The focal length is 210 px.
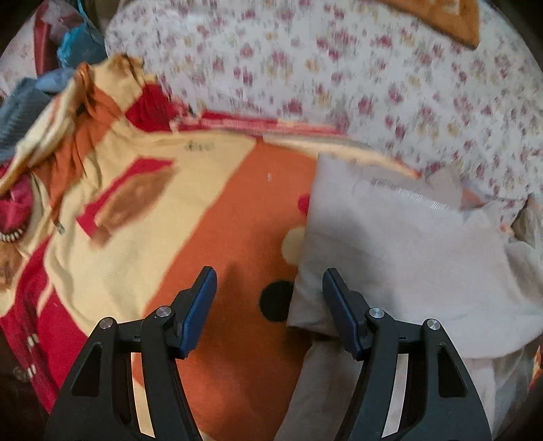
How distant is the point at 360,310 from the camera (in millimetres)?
80

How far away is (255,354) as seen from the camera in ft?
0.370

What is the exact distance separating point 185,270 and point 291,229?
9.4 cm

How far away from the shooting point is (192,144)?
0.902 ft

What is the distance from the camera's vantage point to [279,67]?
268mm

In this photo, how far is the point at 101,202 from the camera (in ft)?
0.650

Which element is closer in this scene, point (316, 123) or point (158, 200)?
point (158, 200)

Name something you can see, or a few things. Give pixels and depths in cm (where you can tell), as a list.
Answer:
- floral bedsheet (340,78): 25.4 cm
- beige jacket (399,244)

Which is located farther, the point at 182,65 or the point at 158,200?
the point at 182,65

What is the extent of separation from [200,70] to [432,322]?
17.08 inches

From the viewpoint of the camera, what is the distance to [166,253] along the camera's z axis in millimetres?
152

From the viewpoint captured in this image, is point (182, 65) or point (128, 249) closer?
point (128, 249)

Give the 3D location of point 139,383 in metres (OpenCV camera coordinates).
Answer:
(-0.086, 0.106, 0.089)

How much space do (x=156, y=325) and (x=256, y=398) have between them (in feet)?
0.259

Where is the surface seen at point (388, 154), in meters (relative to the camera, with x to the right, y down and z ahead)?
(0.193, -0.112, 0.286)

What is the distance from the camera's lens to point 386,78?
0.236 meters

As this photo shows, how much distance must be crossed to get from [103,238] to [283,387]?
0.659 ft

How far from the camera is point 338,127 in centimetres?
28.7
